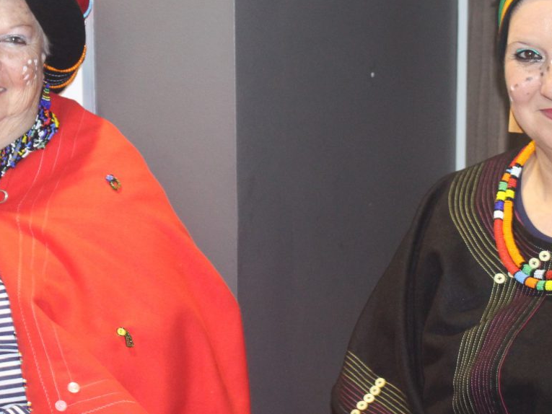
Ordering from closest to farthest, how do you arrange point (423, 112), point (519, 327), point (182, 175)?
point (519, 327), point (182, 175), point (423, 112)

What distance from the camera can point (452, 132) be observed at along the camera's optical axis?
9.35 feet

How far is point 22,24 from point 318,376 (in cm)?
95

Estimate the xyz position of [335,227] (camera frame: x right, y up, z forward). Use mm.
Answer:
(125, -43, 2374)

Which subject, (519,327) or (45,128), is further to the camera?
(45,128)

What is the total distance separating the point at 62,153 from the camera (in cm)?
211

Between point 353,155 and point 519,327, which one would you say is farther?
point 353,155

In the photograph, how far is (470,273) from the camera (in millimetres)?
1900

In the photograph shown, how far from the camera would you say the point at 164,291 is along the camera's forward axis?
1990mm

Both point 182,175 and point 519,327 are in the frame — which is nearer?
point 519,327

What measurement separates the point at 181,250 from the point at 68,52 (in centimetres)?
44

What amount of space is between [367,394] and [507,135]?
3.47 feet

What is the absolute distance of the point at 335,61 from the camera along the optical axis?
2302 mm

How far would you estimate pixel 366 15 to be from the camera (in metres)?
2.40

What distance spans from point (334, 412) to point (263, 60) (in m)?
0.84

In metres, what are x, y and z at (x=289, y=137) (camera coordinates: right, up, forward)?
(0.03, 0.13, 2.17)

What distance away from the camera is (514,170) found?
196 cm

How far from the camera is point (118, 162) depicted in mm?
2092

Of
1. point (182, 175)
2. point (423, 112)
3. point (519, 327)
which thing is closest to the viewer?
point (519, 327)

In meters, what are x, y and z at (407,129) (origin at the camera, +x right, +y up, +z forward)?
(0.30, 0.18, 2.60)

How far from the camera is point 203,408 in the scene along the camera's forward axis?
6.58 ft

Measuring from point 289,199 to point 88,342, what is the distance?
51cm

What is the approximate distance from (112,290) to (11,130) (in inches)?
15.2
